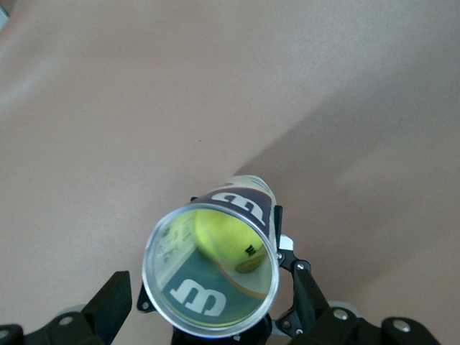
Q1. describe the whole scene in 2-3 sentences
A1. A clear cylindrical can with a printed label is held at the bottom of the view by black gripper linkages, and a yellow-green ball is visible inside it. The background is a plain, smooth beige or pinkish surface. A soft shadow stretches across it to the right of the can.

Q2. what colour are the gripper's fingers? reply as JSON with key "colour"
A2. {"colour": "black"}

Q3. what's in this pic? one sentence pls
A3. A black gripper is holding a clear tennis ball can with a yellow-green ball inside, over a plain beige surface.

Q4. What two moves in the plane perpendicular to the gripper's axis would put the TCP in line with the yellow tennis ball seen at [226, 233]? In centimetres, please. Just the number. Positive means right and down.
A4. [0.7, -0.7]

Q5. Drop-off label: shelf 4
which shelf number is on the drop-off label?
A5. The drop-off label says shelf 4.

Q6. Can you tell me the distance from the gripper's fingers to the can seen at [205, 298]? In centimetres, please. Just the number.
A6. 2.9

